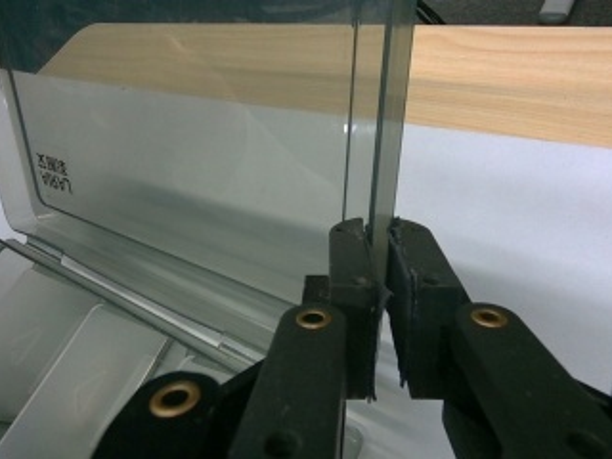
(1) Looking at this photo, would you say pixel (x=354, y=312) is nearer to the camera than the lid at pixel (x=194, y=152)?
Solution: yes
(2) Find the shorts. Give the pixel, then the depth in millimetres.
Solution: I can't find the shorts in this picture.
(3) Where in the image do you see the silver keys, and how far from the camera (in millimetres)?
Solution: I can't spot any silver keys.
